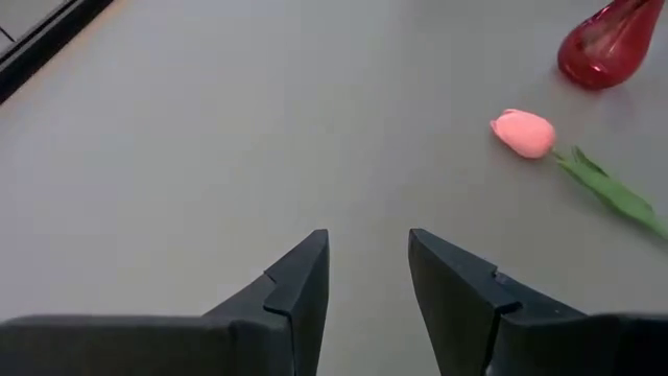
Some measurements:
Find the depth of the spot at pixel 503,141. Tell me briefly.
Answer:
Somewhere near 275mm.
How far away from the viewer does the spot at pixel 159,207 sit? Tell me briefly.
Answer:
The depth is 249mm.
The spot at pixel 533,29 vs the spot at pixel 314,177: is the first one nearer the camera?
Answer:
no
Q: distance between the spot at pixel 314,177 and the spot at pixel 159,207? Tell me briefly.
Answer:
The distance is about 117mm.
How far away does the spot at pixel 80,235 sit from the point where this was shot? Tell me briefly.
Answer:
The spot at pixel 80,235 sits about 237mm away.
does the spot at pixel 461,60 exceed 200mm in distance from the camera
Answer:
yes
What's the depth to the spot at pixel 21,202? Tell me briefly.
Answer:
The spot at pixel 21,202 sits about 250mm away.
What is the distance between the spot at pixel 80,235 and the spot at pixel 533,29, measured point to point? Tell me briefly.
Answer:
463mm or so.
